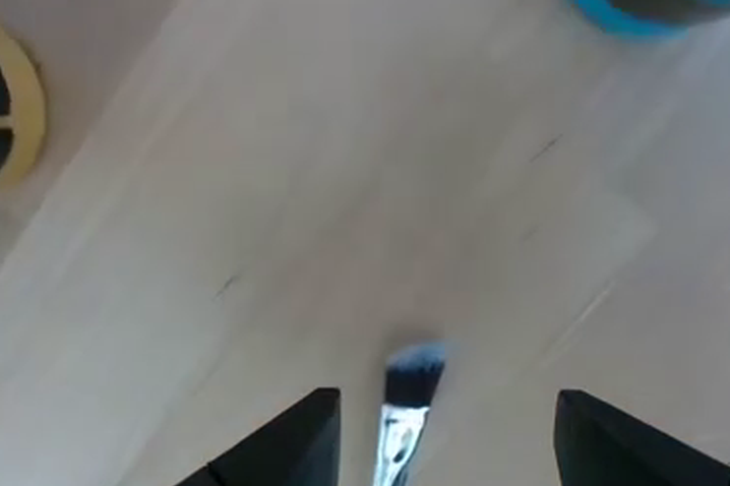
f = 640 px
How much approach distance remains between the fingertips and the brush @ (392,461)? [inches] 0.7 in forward.
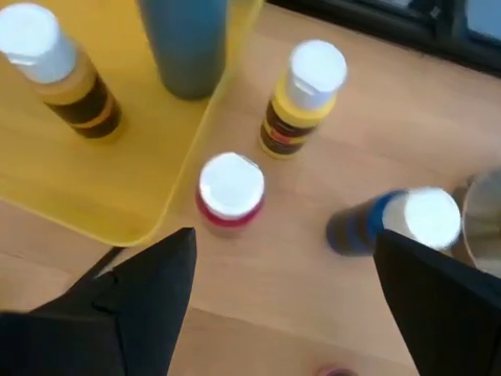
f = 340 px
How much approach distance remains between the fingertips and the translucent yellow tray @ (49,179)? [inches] 4.7 in forward.
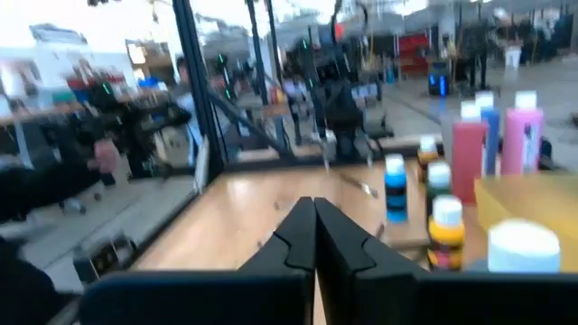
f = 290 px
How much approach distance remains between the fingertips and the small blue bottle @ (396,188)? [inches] 12.2 in forward.
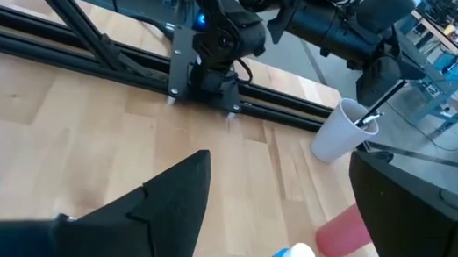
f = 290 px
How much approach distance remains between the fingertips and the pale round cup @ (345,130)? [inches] 13.8 in forward.
